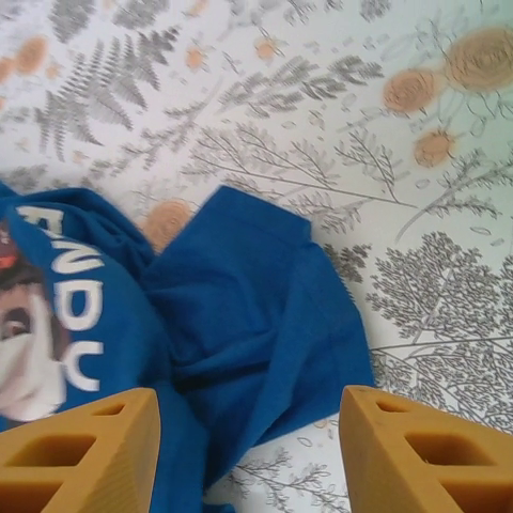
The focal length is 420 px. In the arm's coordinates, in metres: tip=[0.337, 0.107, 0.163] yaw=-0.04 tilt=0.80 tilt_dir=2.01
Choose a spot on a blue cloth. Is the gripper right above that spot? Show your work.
Blue cloth: pixel (239, 323)
Spot straight below the gripper: (365, 377)
Offset right in the image ~ -0.069 m
Offset up in the image ~ 0.030 m
Image right, in the arm's axes = (cos(yaw), sin(yaw)) = (cos(-0.04), sin(-0.04)) = (0.999, -0.040)
Image up, in the arm's axes = (-sin(yaw), cos(yaw)) = (0.040, 0.999)
Move = offset right * image right + offset up * image up = -0.069 * (0.999, -0.040) + 0.030 * (0.040, 0.999) = (-0.068, 0.033) m
Goal = tip + move = (0.337, 0.107) + (-0.068, 0.033) = (0.269, 0.140) m
Distance to move = sqrt((-0.068)**2 + 0.033**2) = 0.076 m
Lined up (within 0.02 m)? 0.076 >= 0.02, so no
